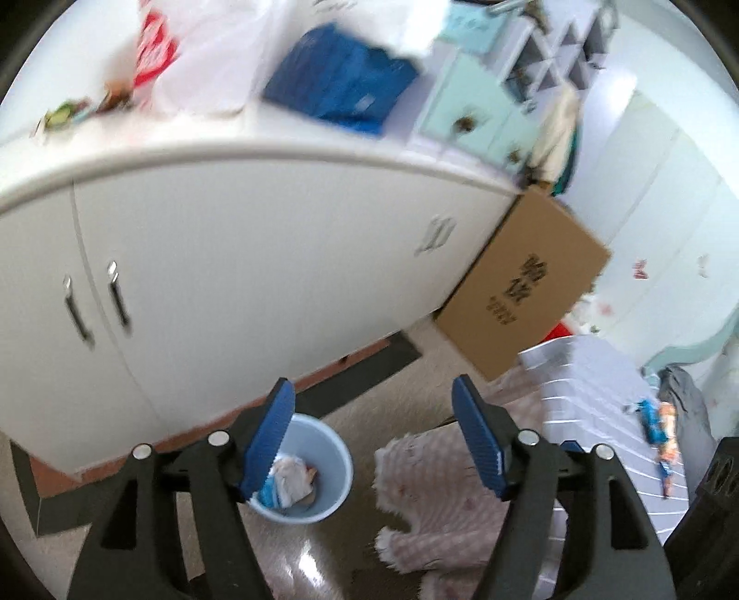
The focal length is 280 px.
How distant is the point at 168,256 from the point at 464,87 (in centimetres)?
70.9

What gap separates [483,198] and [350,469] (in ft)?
2.733

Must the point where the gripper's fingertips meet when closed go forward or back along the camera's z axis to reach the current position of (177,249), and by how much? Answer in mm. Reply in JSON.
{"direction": "forward", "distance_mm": 162}

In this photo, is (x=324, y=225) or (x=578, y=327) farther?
(x=578, y=327)

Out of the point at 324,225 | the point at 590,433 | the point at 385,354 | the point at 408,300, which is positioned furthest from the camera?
the point at 385,354

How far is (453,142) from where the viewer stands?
2.149ft

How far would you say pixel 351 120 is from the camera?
0.497 meters

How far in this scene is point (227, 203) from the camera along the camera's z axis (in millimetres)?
302

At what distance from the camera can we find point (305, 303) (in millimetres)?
594

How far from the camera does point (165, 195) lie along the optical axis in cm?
23.1

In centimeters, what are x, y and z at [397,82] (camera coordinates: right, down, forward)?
(5.4, -47.6, 45.6)

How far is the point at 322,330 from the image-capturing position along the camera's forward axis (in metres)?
0.740

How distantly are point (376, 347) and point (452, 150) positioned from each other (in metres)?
0.821

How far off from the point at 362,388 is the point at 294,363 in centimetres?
34.0

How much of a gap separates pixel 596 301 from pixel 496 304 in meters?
0.876

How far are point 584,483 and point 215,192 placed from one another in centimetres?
38.4

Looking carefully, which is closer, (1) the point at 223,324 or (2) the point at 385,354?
(1) the point at 223,324

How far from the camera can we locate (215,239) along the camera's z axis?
32.7 centimetres

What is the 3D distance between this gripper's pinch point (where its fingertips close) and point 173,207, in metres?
0.295

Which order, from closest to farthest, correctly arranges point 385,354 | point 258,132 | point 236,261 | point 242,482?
point 242,482 → point 258,132 → point 236,261 → point 385,354

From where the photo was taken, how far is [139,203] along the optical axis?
212mm

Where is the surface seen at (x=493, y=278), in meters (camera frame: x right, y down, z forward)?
(0.534, -0.130, 1.157)

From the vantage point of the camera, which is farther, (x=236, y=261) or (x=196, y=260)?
(x=236, y=261)

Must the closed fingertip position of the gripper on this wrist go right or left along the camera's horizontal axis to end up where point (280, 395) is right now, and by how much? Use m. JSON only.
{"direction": "left", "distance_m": 0.035}

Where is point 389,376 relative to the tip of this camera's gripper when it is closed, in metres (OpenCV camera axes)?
(0.068, 0.238, 0.975)

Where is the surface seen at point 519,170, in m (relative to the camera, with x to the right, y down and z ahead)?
(0.651, -0.609, 1.024)

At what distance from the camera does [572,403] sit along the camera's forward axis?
260 millimetres
